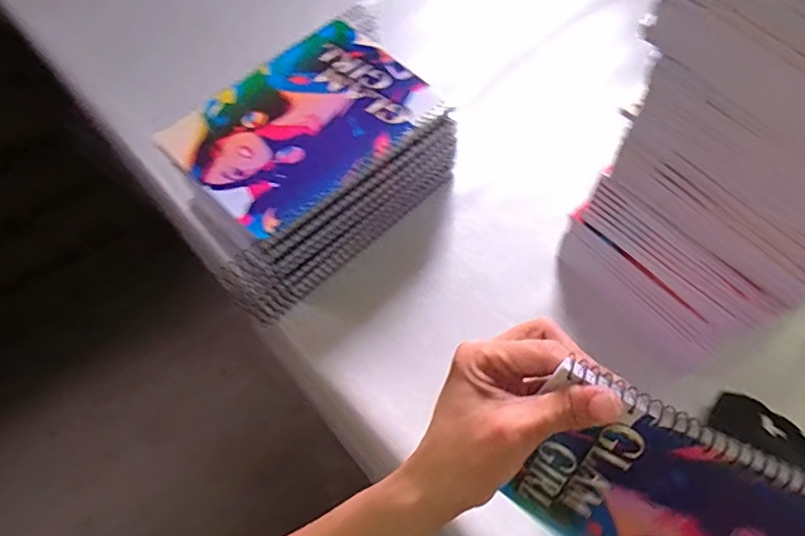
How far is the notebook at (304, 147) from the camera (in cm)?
44.6
